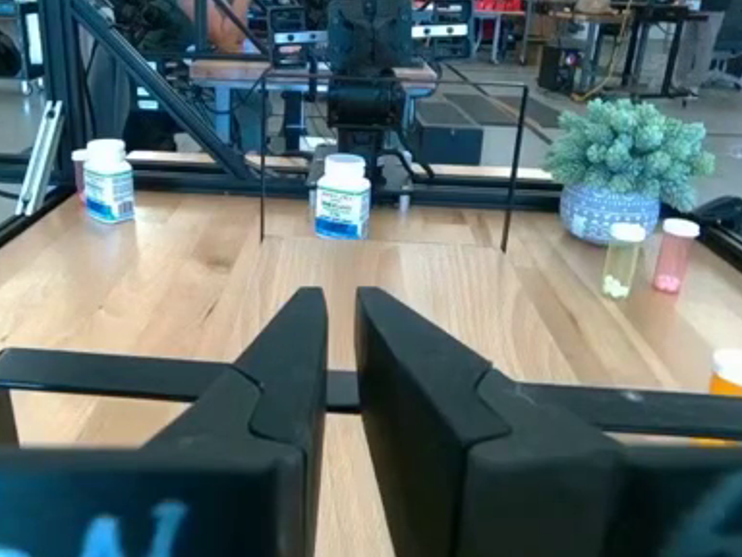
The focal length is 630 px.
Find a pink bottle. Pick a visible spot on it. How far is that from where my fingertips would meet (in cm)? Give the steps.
Where the fingertips would meet: pixel (348, 319), depth ≈ 10.9 cm
Pink bottle: pixel (681, 233), depth ≈ 52.9 cm
Ahead = object depth - fingertip depth = 52.9 - 10.9 = 42.0 cm
Right of the fingertips ≈ 32.5 cm
Down from the fingertips ≈ -0.1 cm
Straight-line distance = √(ahead² + right² + down²) = √(42.0² + 32.5² + (-0.1)²) = 53.1 cm
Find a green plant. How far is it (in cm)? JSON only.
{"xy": [628, 149], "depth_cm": 59.7}
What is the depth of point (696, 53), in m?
4.177
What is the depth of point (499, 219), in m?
0.718
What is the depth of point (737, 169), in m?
3.746
